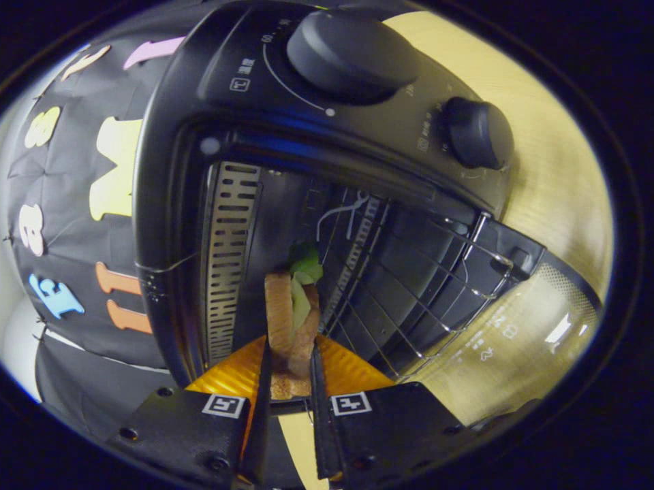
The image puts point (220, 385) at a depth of 3 inches.
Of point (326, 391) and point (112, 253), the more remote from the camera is point (112, 253).
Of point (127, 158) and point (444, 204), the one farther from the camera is point (127, 158).
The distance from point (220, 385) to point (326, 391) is 2 inches.
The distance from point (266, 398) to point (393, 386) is 2 inches.
